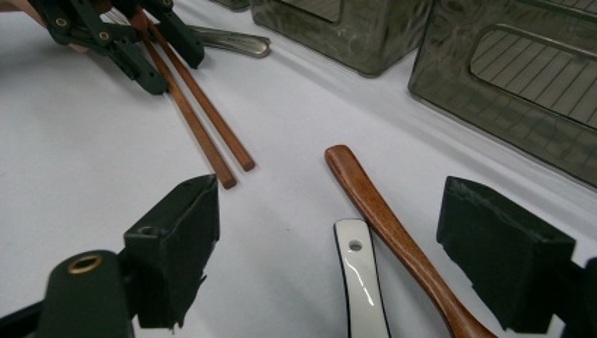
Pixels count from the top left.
Where along the depth axis is the wooden handle at (385, 223), counting from the camera?
A) 5.0 centimeters B) 8.6 centimeters C) 25.7 centimeters D) 14.9 centimeters
Answer:
D
Find the distance between point (487, 62) and point (292, 159).
A) 4.6 centimeters B) 17.6 centimeters C) 9.0 centimeters D) 2.4 centimeters
Answer:
B
Depth to point (292, 159), please.
A) 11.3 centimeters B) 30.5 centimeters C) 18.5 centimeters
Answer:
C
How far apart, point to point, are point (452, 49) and the wooden handle at (385, 223)?
A) 7.4 centimeters B) 16.0 centimeters C) 10.9 centimeters
Answer:
C
